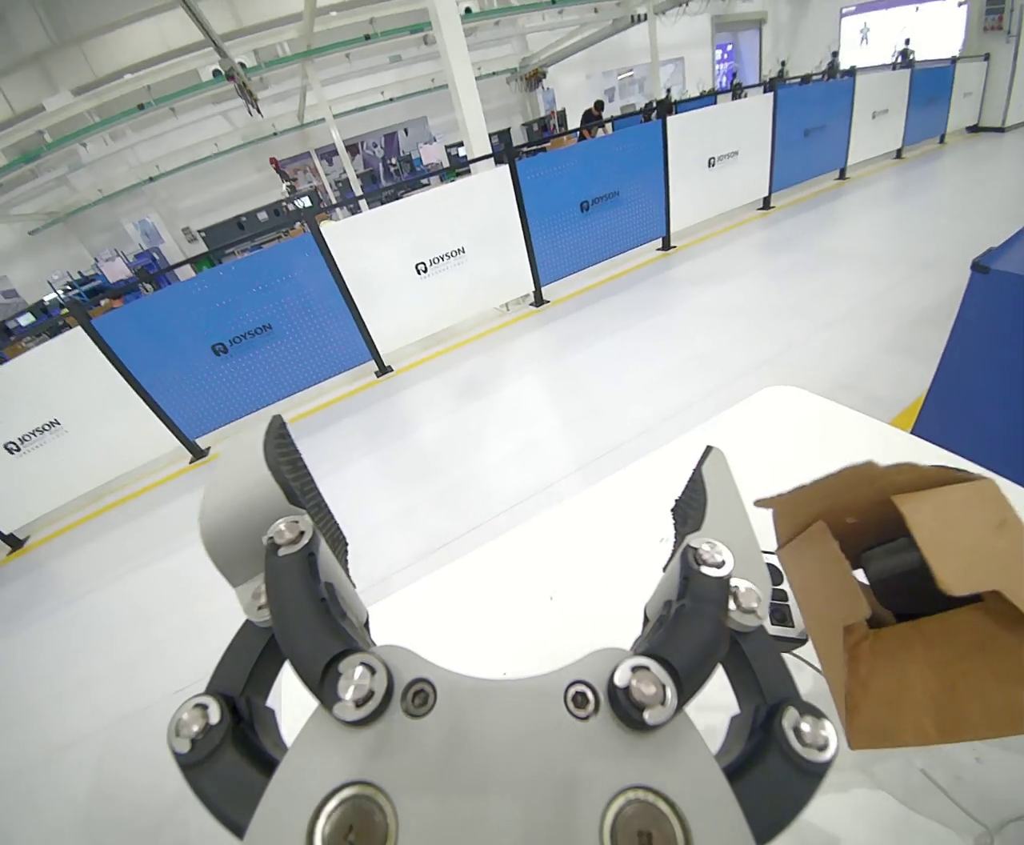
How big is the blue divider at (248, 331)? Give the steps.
Physical size ~ 136.0 cm
Endpoints: (140, 380), (339, 291)
Size in pixels = sqrt((339 - 140)**2 + (380 - 291)**2) = 218 px
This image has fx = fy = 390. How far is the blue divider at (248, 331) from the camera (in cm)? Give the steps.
Depth = focal length * physical size / size in pixels = 390 * 136.0 / 218 = 243.3 cm
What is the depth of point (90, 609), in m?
1.74
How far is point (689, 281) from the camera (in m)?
2.87
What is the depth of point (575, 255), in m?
3.22
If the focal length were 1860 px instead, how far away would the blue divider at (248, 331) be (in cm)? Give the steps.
Depth = focal length * physical size / size in pixels = 1860 * 136.0 / 218 = 1160.4 cm
